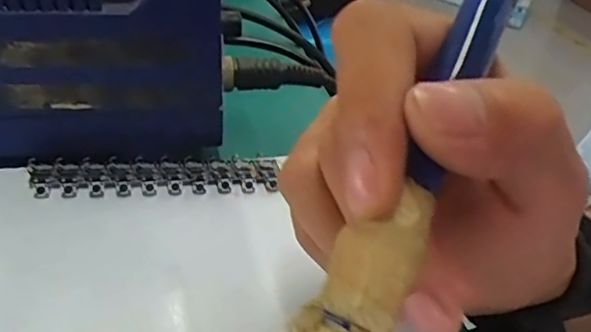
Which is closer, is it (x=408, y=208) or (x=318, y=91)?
(x=408, y=208)

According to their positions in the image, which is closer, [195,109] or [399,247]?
[399,247]

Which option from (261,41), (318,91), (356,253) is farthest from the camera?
(261,41)

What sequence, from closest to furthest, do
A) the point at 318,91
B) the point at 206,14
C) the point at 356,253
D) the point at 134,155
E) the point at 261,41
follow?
the point at 356,253 → the point at 206,14 → the point at 134,155 → the point at 318,91 → the point at 261,41

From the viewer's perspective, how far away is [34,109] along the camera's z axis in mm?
255

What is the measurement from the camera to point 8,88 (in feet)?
0.81

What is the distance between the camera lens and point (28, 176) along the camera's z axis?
258 millimetres

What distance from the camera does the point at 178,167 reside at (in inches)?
10.94

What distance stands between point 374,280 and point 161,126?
16.5 centimetres

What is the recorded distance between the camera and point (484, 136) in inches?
5.30

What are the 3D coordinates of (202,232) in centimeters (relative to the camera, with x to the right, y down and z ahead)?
(-4.1, 2.9, 26.2)

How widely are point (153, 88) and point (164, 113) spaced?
0.043 ft

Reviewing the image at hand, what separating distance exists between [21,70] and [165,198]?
78mm

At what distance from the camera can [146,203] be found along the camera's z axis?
26.2cm

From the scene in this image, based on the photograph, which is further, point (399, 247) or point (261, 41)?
point (261, 41)

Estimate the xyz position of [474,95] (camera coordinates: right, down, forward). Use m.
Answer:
(0.041, -0.016, 0.140)

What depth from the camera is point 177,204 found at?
0.27 metres

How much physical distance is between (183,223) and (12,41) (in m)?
0.10

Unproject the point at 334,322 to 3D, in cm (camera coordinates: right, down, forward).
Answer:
(0.8, 3.3, 12.6)

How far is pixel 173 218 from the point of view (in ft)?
0.86

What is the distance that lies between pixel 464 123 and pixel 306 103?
18.5 centimetres

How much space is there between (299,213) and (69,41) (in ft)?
0.43

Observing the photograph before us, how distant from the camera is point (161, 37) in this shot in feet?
0.82
